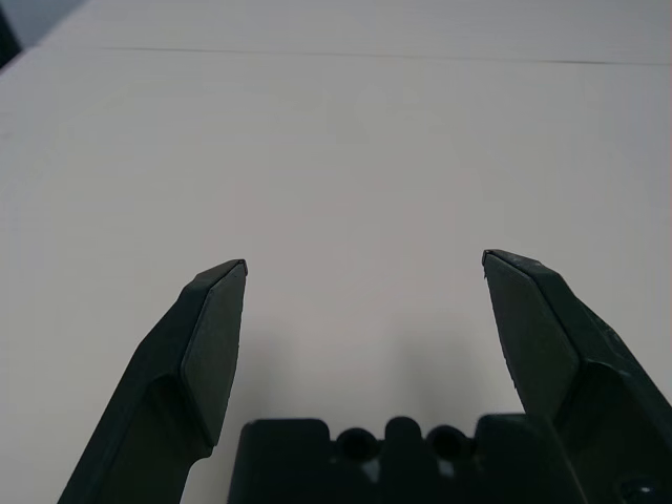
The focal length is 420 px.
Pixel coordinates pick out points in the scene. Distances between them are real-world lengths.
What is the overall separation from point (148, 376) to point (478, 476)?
2.29 inches

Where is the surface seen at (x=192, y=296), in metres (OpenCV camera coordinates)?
(-0.033, 0.010, 0.095)

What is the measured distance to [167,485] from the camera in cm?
7.8

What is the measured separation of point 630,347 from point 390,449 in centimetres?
17.7

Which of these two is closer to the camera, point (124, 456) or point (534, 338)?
point (124, 456)

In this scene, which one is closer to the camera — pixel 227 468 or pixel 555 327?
pixel 555 327

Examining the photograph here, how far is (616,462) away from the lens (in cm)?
7.2

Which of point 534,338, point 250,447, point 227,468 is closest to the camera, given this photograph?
point 250,447

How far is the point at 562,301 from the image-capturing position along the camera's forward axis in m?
0.090

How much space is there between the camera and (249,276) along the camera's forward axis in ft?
0.674

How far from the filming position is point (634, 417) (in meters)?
0.069

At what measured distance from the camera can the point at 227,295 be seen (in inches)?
4.18

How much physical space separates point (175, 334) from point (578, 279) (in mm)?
205

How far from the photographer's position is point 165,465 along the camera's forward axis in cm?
7.7

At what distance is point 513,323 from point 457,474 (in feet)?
0.174

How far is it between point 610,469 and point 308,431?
0.055 metres

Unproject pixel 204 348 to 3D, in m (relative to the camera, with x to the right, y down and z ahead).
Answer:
(-0.028, 0.020, 0.088)

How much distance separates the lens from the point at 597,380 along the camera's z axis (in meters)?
0.077

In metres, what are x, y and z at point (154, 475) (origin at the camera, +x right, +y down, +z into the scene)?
(-0.033, 0.040, 0.074)

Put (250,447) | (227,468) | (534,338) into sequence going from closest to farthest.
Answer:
(250,447), (534,338), (227,468)

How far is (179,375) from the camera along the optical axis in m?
0.076

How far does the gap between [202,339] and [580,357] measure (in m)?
0.075

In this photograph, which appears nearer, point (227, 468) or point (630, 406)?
point (630, 406)
